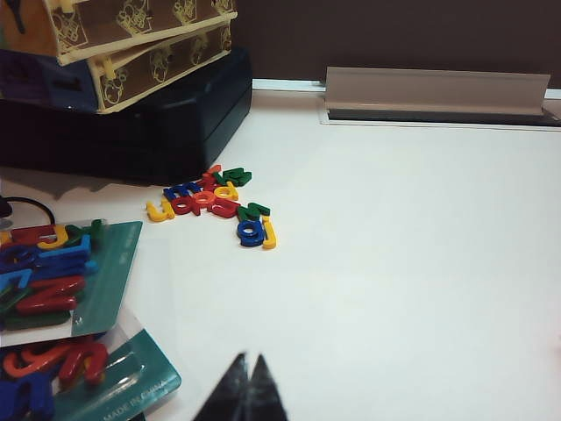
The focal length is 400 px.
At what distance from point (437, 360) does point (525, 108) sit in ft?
1.884

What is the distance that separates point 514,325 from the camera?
0.917 feet

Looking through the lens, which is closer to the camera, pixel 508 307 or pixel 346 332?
pixel 346 332

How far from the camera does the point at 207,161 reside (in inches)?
17.24

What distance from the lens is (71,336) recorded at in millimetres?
217

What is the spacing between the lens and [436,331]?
273 millimetres

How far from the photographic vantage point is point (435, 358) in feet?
0.839

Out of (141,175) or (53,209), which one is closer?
(53,209)

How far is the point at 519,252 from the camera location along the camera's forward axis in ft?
1.143

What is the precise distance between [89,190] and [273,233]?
0.203 m

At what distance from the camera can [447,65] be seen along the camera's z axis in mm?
666

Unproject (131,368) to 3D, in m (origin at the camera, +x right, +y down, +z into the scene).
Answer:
(-0.087, 0.088, 0.223)

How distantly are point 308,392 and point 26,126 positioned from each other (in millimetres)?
374

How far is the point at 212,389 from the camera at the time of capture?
23.2 centimetres

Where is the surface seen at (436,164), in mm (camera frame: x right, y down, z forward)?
(181, -57, 484)

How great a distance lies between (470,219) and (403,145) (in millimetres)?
172

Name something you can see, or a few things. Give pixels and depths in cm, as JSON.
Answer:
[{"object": "dark box", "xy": [141, 132], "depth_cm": 38.2}, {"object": "small coloured plastic letter magnets", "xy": [209, 201], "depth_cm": 38.8}]

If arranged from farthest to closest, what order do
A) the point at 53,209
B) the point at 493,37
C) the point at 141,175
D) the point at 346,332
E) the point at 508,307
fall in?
1. the point at 493,37
2. the point at 141,175
3. the point at 53,209
4. the point at 508,307
5. the point at 346,332
